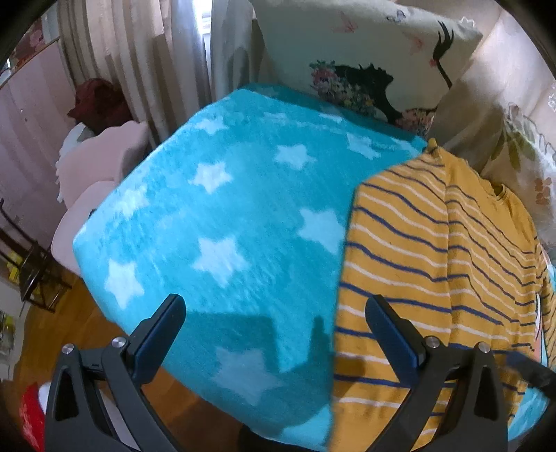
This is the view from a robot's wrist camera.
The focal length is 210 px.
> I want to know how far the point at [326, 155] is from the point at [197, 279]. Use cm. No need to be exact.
23 centimetres.
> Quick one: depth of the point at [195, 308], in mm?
176 millimetres.
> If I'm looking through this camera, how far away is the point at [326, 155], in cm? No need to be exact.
28 centimetres.
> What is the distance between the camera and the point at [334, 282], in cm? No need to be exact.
19 centimetres.
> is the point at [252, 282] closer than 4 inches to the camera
No.
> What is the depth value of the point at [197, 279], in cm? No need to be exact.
19 centimetres.
